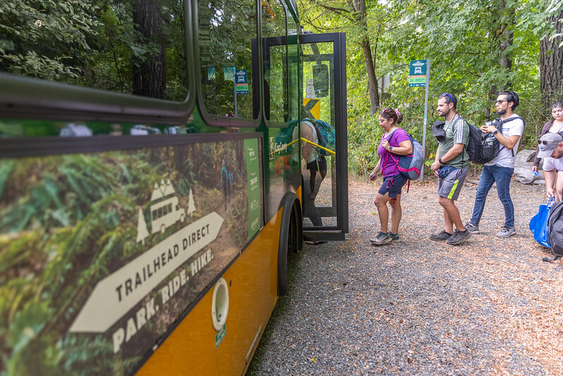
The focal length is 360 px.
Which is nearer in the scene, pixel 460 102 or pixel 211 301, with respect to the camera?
pixel 211 301

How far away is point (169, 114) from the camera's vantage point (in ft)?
3.75

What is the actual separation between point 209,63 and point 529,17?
727cm

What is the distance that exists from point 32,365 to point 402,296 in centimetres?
334

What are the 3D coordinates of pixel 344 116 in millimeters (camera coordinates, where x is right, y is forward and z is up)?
(746, 4215, 846)

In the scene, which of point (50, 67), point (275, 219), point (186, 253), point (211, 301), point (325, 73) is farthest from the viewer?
point (325, 73)

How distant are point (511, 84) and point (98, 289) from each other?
10.0 metres

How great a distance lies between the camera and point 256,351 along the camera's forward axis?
266 centimetres

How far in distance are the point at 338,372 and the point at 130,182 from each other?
2099mm

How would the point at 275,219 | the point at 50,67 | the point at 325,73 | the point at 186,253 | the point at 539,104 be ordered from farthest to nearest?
the point at 539,104, the point at 325,73, the point at 275,219, the point at 50,67, the point at 186,253

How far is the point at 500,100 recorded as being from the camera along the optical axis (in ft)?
14.9

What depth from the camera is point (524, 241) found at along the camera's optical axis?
482 cm

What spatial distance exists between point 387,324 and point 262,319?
3.77 feet

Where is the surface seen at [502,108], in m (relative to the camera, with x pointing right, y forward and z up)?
(2.81, 4.51, 1.00)

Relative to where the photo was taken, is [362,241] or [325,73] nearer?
[325,73]

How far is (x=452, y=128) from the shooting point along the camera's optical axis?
437 cm

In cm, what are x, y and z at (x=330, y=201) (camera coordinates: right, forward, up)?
(62, 452, -17)

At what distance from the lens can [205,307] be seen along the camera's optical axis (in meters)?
1.40

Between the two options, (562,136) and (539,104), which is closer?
(562,136)

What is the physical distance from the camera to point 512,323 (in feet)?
9.65

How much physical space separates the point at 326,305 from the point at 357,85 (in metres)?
10.8

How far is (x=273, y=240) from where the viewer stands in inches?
108

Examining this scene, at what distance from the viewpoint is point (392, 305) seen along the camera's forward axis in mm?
3277
